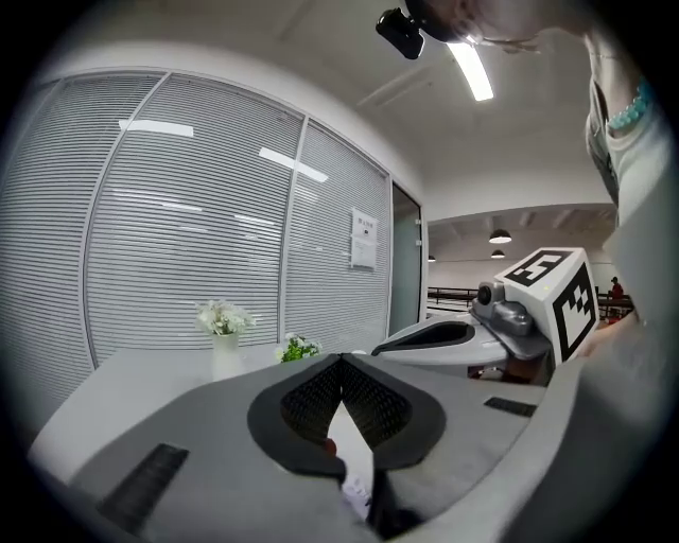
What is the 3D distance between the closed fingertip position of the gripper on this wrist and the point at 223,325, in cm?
37.4

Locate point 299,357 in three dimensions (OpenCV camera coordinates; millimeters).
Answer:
(-131, 280, 470)

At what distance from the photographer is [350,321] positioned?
1313 mm

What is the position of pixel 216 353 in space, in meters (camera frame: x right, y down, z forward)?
(-0.317, 0.212, 0.323)

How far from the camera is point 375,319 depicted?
5.000 ft

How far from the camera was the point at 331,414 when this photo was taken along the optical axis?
83 mm

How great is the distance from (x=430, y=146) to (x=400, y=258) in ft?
7.505

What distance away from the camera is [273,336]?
2.906ft

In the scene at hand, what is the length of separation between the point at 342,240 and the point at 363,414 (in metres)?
1.243

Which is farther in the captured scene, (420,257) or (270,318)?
(420,257)

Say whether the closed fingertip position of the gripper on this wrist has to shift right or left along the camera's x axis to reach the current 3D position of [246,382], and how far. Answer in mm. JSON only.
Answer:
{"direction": "left", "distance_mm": 51}

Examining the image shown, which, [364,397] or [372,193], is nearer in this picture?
[364,397]

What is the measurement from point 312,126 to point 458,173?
234.8 cm

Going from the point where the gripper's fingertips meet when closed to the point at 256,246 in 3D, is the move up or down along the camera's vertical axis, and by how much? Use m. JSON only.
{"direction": "up", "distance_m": 0.195}

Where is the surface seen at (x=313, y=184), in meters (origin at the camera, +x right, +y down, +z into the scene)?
(-0.201, -0.649, 1.090)

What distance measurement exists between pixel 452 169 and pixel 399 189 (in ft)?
3.843

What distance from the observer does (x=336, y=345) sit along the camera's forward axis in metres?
1.208

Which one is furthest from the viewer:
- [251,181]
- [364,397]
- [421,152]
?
[421,152]

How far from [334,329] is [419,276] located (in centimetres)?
178.8

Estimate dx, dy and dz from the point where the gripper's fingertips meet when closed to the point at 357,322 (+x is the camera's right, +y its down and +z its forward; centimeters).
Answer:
(13.6, 40.1, 124.8)

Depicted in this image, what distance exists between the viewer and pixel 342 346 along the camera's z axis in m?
1.243

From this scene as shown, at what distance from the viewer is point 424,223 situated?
2.420 meters

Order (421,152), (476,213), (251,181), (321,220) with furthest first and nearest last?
(421,152) → (476,213) → (321,220) → (251,181)

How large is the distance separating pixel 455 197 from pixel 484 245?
2274 mm

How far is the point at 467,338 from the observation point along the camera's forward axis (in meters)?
0.105

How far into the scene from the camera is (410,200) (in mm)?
2272

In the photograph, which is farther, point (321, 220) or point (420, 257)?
point (420, 257)
